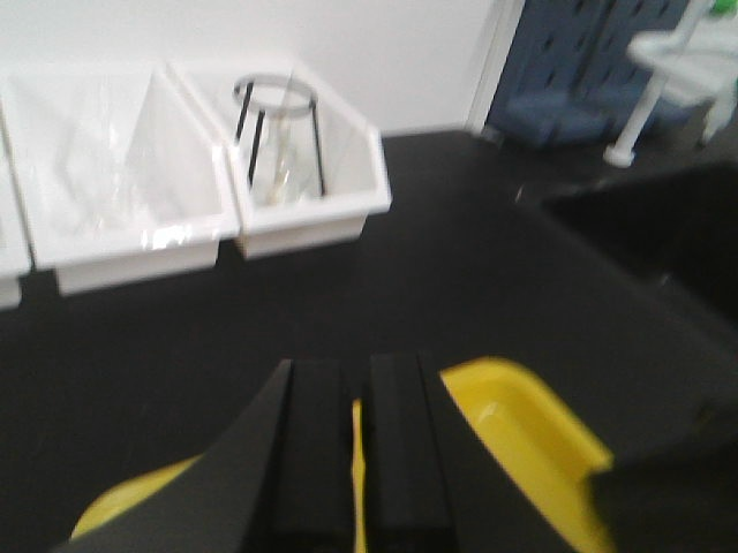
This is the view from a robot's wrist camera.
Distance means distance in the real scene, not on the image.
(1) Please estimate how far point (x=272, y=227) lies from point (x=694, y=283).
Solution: Approximately 0.864 meters
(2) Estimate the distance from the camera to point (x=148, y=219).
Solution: Approximately 0.561 meters
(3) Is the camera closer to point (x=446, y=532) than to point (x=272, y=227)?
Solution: Yes
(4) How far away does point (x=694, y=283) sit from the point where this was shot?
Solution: Approximately 1.033 meters
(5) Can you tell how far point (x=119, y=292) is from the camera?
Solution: Approximately 0.486 meters
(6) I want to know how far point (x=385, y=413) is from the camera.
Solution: Approximately 0.092 meters
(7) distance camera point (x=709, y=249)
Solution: Approximately 1.011 meters
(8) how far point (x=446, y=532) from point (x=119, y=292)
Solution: Approximately 0.467 meters
